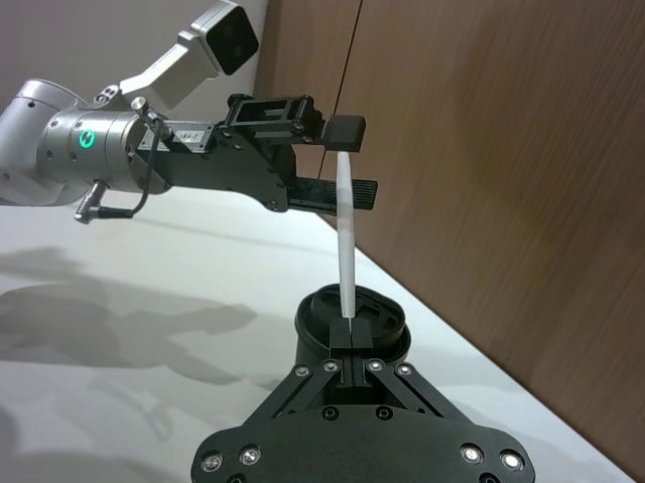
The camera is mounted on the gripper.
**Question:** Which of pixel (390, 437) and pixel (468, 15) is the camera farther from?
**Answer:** pixel (468, 15)

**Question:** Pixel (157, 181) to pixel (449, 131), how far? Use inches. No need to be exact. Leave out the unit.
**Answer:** 14

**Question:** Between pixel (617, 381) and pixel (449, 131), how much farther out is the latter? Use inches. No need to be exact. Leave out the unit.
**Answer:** 5

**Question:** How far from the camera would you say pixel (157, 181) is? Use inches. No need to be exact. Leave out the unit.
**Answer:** 11

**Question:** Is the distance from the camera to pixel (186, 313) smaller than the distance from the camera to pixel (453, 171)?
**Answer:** yes

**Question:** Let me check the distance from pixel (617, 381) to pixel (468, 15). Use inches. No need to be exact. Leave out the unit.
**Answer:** 17

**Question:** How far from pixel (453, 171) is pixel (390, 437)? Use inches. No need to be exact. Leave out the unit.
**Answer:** 17

